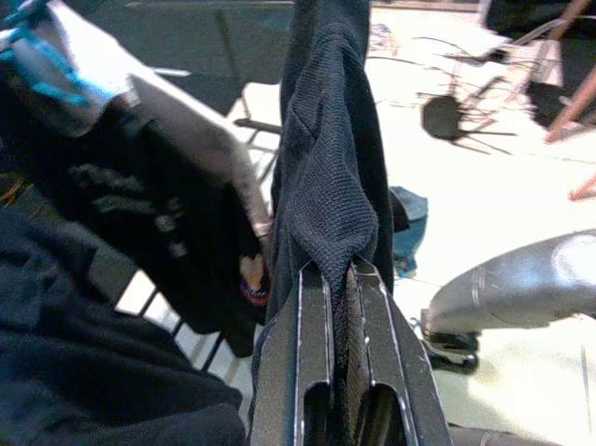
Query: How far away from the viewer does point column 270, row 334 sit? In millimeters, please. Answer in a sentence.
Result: In camera coordinates, point column 270, row 334 has a depth of 74 millimeters.
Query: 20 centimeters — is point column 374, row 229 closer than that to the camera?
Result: Yes.
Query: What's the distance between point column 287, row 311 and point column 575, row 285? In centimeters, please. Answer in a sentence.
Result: The 3D distance between point column 287, row 311 and point column 575, row 285 comes to 43.2 centimeters.
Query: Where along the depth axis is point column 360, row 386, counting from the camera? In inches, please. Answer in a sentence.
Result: Point column 360, row 386 appears at a camera distance of 2.7 inches.
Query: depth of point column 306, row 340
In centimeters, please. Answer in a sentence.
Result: From where the picture was taken, point column 306, row 340 is about 7.2 centimeters away.
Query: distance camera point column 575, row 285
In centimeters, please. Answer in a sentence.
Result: In camera coordinates, point column 575, row 285 has a depth of 39.2 centimeters.
